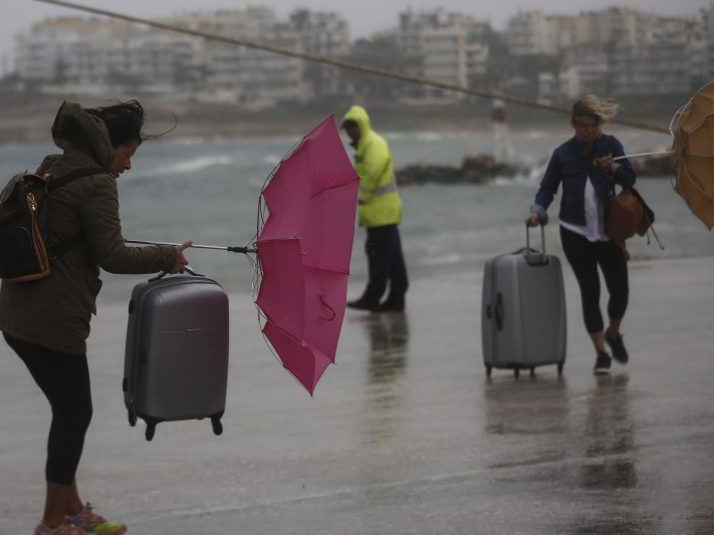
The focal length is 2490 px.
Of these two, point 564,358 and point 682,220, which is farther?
point 682,220

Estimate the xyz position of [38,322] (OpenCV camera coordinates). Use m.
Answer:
(-1.07, 0.19, 8.36)

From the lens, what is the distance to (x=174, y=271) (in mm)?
8717

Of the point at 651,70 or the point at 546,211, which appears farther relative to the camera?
the point at 651,70

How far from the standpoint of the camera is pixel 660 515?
8.92 meters

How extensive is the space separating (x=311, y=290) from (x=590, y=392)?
4.51 meters

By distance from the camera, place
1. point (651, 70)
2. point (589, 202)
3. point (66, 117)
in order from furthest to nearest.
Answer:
point (651, 70)
point (589, 202)
point (66, 117)

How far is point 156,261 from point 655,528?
6.43 feet

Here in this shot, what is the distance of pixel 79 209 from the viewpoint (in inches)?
329

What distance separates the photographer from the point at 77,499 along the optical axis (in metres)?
9.00

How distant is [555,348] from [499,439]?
9.35ft

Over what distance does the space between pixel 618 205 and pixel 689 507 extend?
15.5 feet

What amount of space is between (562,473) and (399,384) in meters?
4.41

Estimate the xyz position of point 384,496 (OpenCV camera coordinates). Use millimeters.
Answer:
(107, 903, 9812)

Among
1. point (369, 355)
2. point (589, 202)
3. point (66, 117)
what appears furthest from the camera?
point (369, 355)

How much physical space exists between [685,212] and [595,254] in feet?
188

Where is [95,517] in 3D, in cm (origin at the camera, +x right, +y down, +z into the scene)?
(-94, 90, 896)

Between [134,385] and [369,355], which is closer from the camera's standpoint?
[134,385]

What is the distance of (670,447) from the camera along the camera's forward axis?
35.4ft

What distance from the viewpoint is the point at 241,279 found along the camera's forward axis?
30483 millimetres

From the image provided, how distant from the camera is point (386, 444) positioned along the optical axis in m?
11.5

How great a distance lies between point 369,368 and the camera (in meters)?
15.6

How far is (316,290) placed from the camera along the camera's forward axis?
29.9 feet
